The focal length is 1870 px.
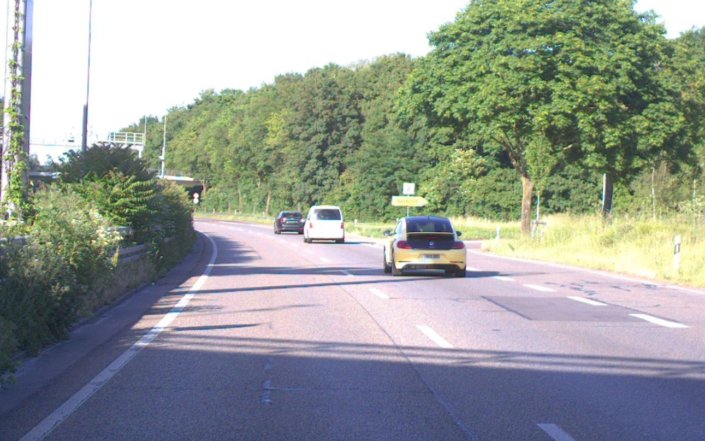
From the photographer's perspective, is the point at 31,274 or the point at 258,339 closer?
the point at 31,274

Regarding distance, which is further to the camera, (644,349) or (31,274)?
(644,349)

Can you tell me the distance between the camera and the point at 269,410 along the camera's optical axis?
14.2m

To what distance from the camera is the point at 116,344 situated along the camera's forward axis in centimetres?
2057

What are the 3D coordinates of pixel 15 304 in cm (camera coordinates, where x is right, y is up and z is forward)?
(-330, -81, 1831)

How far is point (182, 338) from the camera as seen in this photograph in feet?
70.9

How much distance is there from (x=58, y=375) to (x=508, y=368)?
4.44 meters

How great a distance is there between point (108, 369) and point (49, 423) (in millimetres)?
4343

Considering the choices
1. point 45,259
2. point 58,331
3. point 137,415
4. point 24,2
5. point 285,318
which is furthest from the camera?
point 24,2

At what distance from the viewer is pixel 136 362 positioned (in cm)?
1811

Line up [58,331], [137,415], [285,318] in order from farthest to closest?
1. [285,318]
2. [58,331]
3. [137,415]

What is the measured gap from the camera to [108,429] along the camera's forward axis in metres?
12.7

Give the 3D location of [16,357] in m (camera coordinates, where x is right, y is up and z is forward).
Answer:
(-2.83, -1.15, 15.75)

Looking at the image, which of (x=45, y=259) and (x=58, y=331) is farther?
(x=58, y=331)

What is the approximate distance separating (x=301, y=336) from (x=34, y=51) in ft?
32.0

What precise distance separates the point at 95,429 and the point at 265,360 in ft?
19.2

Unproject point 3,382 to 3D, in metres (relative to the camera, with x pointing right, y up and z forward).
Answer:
(-3.01, -1.39, 16.12)

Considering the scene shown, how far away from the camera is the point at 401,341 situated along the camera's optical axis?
21.5 metres

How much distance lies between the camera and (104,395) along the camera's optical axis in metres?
15.0

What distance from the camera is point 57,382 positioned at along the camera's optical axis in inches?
630

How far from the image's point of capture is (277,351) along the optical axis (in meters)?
19.9

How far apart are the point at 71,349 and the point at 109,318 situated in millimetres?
5556

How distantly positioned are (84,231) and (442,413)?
12624 mm
